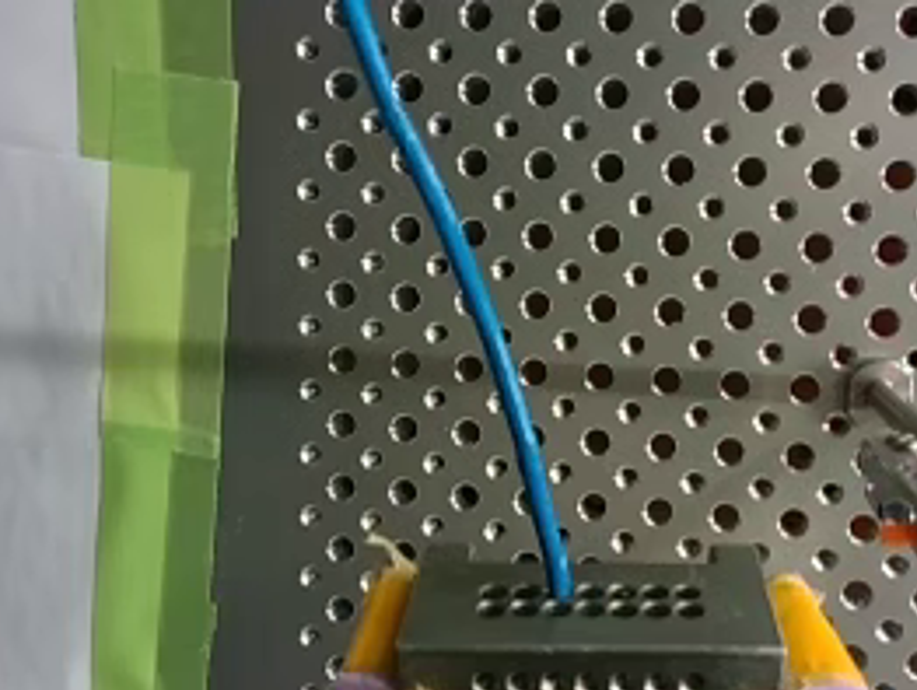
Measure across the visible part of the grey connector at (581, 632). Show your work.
True size ~ 4.1 cm
Opposite edges: (400, 634), (778, 630)
Size in the image = sqrt((778 - 400)**2 + (634 - 630)**2) = 378 px
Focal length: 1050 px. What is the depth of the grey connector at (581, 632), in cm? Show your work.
Depth = focal length * true size / size in the image = 1050 * 4.1 / 378 = 11.4 cm
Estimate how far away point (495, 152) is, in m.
0.307
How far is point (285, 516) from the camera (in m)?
0.336
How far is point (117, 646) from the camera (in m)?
0.353
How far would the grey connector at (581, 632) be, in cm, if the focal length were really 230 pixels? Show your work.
Depth = focal length * true size / size in the image = 230 * 4.1 / 378 = 2.5 cm
